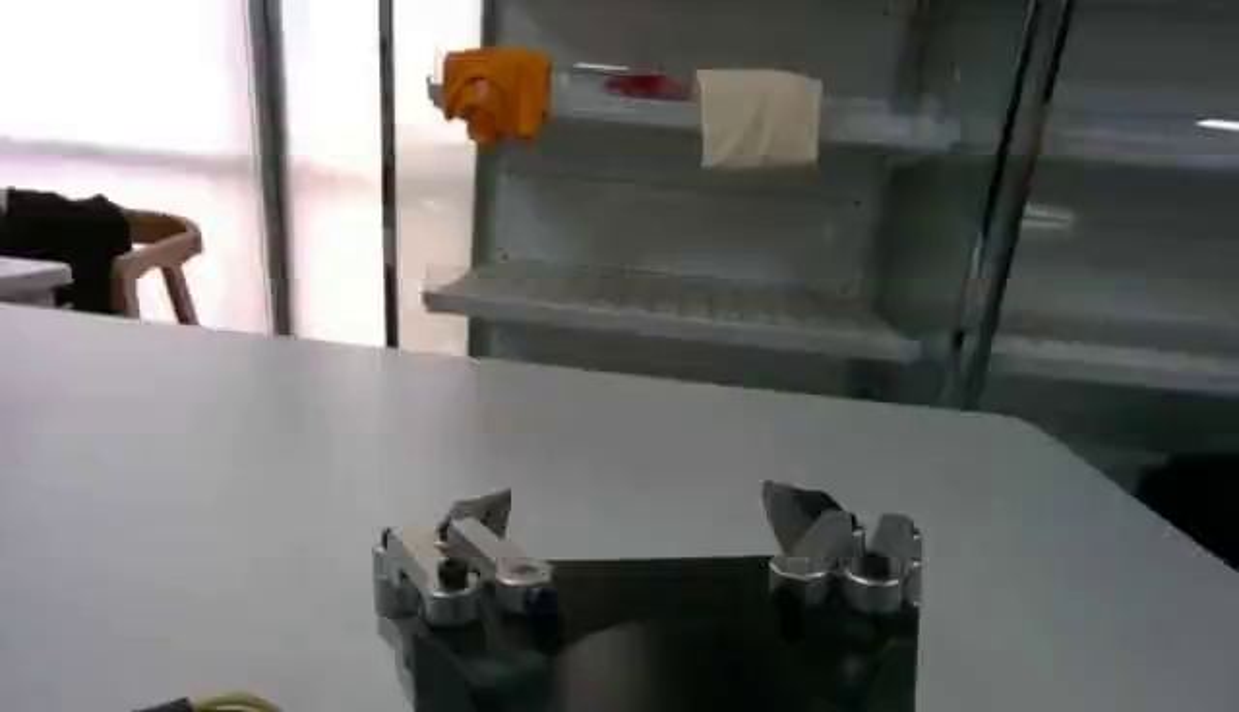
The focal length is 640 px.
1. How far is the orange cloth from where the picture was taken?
41.7 inches
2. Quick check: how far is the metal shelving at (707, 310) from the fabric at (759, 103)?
14.6 inches
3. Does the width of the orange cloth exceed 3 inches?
Yes
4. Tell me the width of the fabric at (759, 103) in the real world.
7.5 inches
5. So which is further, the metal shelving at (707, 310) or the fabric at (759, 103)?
The metal shelving
